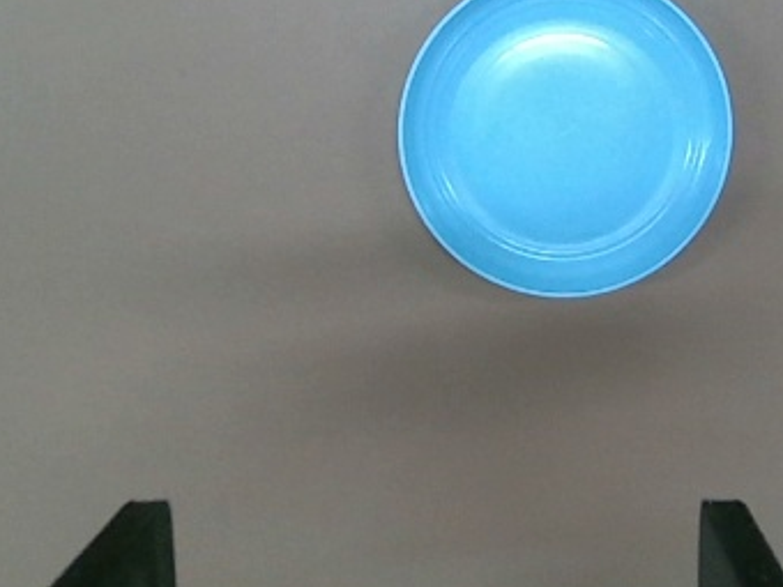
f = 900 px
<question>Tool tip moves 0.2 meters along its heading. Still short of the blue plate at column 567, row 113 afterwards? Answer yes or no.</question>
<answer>Yes</answer>
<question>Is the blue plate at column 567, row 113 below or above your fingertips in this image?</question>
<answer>Above</answer>
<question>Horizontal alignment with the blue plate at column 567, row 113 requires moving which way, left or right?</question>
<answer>Right</answer>
